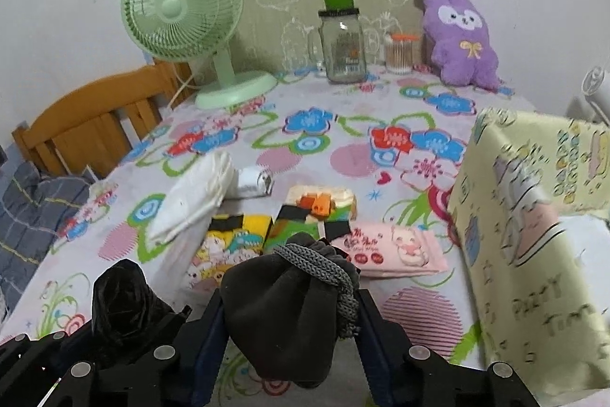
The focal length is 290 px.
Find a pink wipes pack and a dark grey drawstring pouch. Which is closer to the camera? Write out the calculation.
Pink wipes pack: pixel (393, 254), depth ~ 17.5 cm
Dark grey drawstring pouch: pixel (282, 315), depth ~ 9.8 cm
Compare the depths: 9.8 < 17.5
Answer: dark grey drawstring pouch
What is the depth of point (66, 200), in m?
0.72
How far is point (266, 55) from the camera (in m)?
0.58
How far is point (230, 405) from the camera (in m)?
0.14
